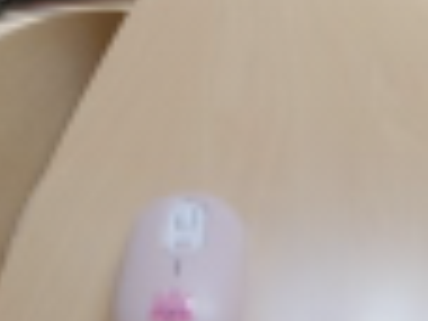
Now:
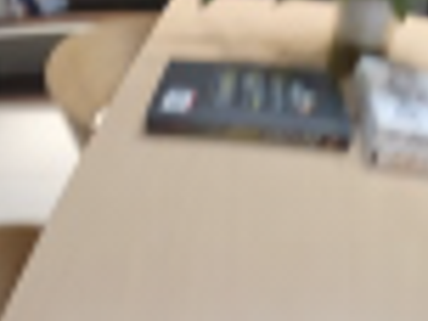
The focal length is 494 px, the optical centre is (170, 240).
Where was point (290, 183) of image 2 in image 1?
out of view
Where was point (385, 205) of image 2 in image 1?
out of view
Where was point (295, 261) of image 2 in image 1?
[371, 14]
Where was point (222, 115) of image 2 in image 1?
out of view
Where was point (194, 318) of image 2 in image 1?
[292, 40]
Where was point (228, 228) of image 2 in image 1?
out of view
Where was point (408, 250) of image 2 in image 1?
out of view
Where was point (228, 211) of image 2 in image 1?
out of view
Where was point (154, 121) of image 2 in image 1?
out of view
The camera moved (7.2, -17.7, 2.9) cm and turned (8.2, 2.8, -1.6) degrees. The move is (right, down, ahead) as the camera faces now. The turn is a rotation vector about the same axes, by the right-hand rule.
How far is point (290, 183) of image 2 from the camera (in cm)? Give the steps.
Match in image 1: out of view, so can't triangulate
Depth ≈ 52.2 cm
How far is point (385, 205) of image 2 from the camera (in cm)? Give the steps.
Match in image 1: out of view, so can't triangulate
Depth ≈ 49.0 cm
